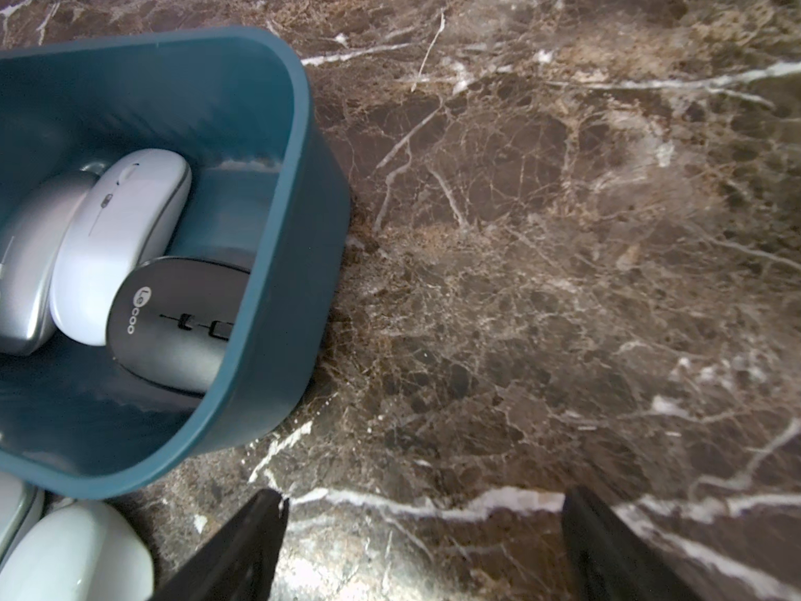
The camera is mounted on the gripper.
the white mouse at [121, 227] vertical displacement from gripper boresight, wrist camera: 0.041 m up
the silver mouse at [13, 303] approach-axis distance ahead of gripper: 0.111 m
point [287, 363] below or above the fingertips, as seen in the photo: above
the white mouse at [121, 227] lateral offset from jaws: 0.161 m to the left
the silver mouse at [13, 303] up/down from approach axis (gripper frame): 0.004 m up
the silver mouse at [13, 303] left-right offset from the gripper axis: 0.226 m to the left
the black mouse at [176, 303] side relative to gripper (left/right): left
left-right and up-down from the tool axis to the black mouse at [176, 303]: 0.106 m to the left, 0.022 m up
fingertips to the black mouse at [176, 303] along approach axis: 0.074 m
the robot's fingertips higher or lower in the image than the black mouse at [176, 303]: lower
